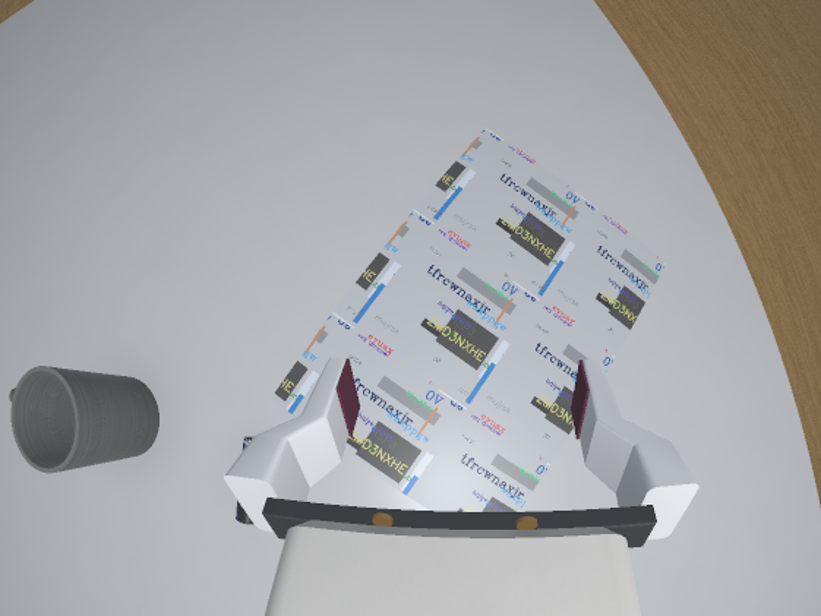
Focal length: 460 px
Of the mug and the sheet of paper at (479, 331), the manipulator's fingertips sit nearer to the sheet of paper.
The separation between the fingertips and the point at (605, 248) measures twenty-eight centimetres.
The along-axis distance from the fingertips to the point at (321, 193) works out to twenty-four centimetres.
